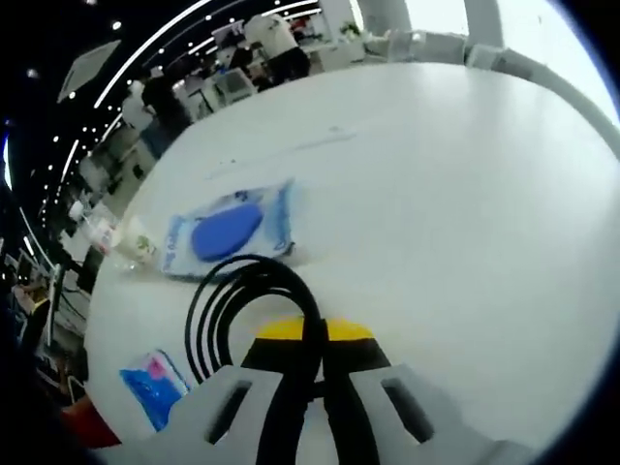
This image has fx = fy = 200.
**Now find how far the point at column 218, row 110 is from the white desk near column 465, row 194. Answer in inches. Return JSON.**
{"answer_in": 39.1}

**Now find how far the point at column 343, row 80 is from the point at column 202, row 112. Answer in inches. Return JSON.**
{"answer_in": 122.9}

**Now find how far the point at column 364, row 108 is from the point at column 277, row 178. Answer in inches. Return JSON.**
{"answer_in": 9.5}

**Now find how far the point at column 381, row 306 is from the point at column 422, row 173. Answer in inches. Return JSON.**
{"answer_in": 6.3}

**What is the distance between the camera and the white desk near column 465, row 194 in inches? Return JSON.**
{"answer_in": 7.1}

**What's the difference between how far the point at column 218, row 110 is and how far the point at column 422, row 173 is from the camera in inches? Return JSON.**
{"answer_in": 21.9}

**How far is the point at column 381, row 306 from me, looking through this camera in inches? Return JSON.**
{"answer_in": 5.7}

